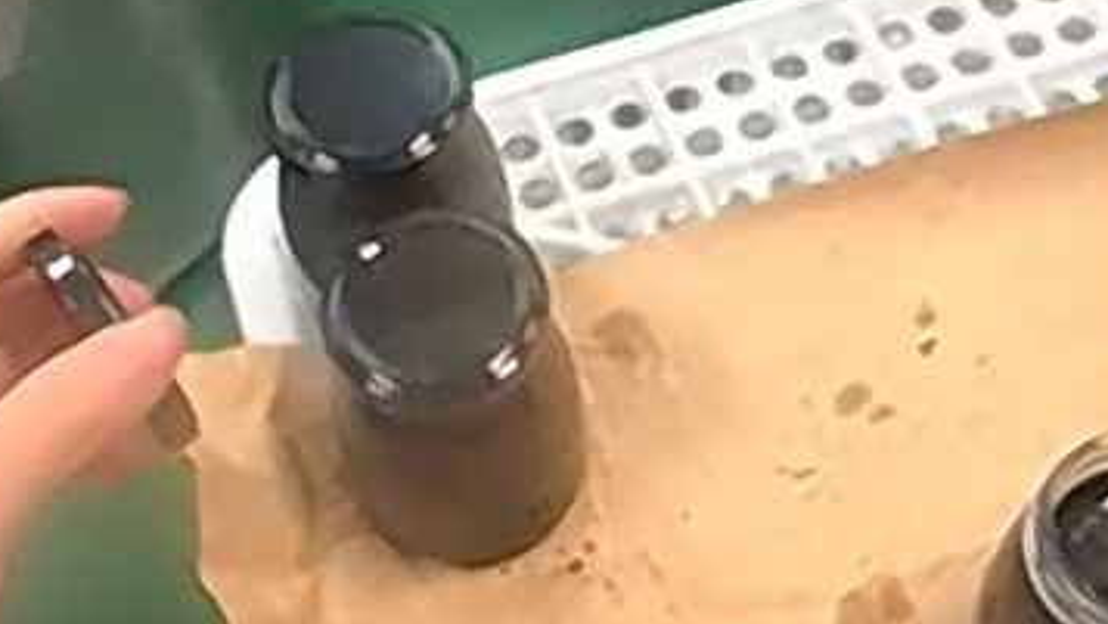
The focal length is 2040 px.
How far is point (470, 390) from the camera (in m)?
0.530
